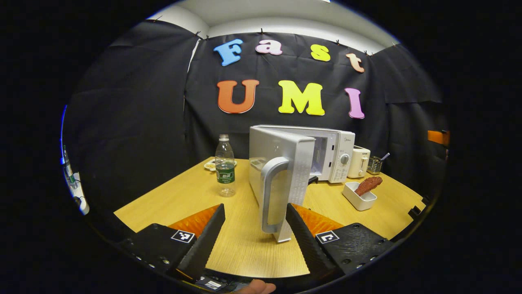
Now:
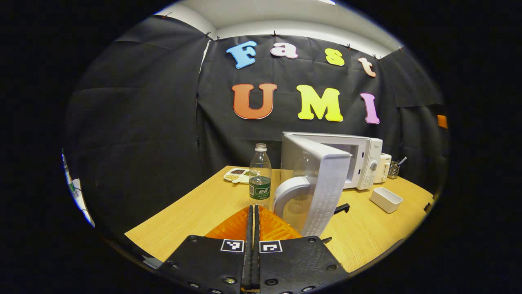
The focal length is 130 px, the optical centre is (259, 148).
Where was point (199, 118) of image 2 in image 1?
[186, 113]
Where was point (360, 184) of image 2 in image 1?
[331, 177]
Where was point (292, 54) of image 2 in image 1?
[276, 51]
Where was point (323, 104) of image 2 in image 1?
[304, 98]
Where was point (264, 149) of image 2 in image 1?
[226, 139]
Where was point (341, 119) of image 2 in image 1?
[322, 113]
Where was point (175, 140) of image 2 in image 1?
[164, 134]
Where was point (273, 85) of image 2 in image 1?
[256, 81]
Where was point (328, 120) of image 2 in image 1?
[308, 114]
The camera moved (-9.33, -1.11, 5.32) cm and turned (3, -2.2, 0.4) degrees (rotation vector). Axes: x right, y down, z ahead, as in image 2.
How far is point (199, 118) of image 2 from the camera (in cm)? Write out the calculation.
In image 1: (186, 113)
Lens distortion: too large to triangulate
Depth: about 80.9 cm
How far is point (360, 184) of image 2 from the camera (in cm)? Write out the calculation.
In image 1: (331, 177)
Lens distortion: too large to triangulate
Depth: about 39.0 cm
